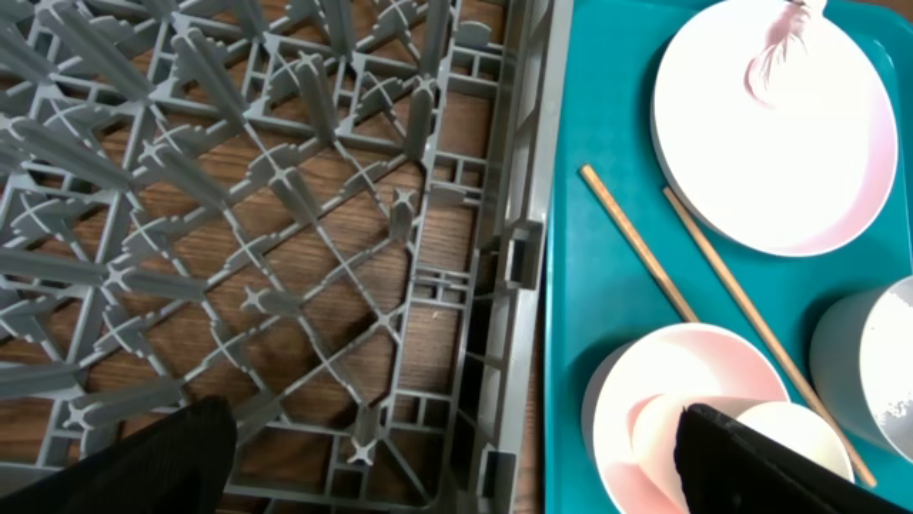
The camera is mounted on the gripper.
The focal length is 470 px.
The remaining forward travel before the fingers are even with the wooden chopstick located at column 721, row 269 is twenty-one centimetres.
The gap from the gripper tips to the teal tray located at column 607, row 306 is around twenty-three centimetres.
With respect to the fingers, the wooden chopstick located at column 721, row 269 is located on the right.
